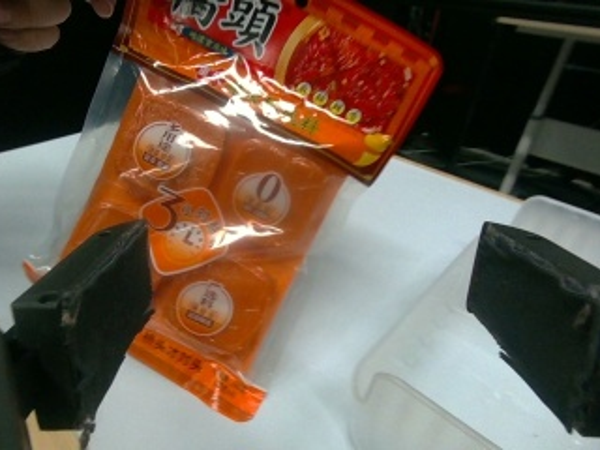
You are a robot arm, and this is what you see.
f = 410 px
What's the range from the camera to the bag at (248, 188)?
25.5 centimeters from the camera.
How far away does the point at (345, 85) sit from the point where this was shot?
23.8 centimeters or so.
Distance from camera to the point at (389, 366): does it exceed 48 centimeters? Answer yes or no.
No.
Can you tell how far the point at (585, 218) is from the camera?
It's about 32.0 centimeters away.
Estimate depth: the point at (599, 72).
I'd estimate 164.9 centimeters.
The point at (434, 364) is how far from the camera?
About 30.2 centimeters.
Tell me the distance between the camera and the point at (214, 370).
Roughly 26.4 centimeters.
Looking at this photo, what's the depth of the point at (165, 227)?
About 26.5 centimeters from the camera.
